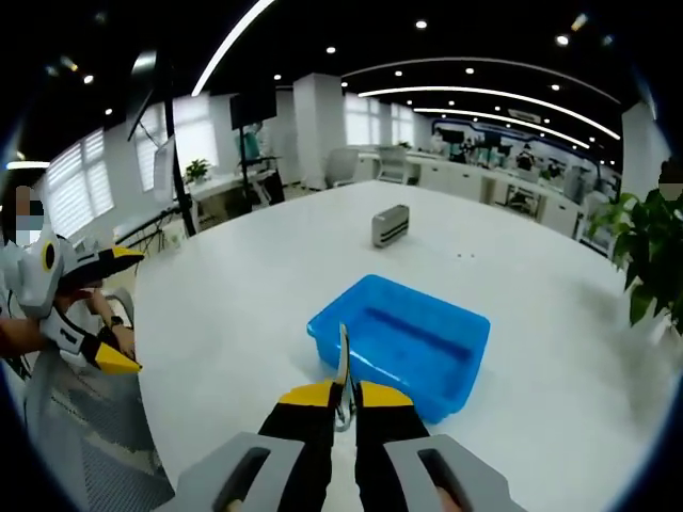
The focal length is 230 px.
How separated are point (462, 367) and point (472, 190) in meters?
2.436

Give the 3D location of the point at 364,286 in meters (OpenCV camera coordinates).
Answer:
(0.025, 0.018, 0.284)

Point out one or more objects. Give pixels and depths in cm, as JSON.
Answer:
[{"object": "blue container", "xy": [402, 339], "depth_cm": 26.3}, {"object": "grey metal block", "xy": [391, 224], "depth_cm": 45.8}]

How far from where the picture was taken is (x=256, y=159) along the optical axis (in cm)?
151.9

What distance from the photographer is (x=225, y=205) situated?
2.343m

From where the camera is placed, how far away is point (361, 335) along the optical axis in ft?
0.897

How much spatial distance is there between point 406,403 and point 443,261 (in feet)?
1.253

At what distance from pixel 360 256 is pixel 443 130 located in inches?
209.41

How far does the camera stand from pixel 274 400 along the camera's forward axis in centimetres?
20.0

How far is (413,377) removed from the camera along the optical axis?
0.716 feet

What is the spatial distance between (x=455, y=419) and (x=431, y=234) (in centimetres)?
44.4

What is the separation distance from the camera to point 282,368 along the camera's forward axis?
23.6 cm

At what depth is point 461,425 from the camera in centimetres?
16.3

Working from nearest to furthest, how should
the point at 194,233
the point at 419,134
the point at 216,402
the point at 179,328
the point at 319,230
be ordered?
the point at 216,402
the point at 179,328
the point at 319,230
the point at 194,233
the point at 419,134

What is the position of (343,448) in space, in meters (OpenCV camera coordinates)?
(-0.001, 0.158, 0.158)

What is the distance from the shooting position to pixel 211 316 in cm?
30.8

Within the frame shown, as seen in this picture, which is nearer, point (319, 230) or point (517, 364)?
point (517, 364)

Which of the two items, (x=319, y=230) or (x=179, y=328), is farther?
(x=319, y=230)
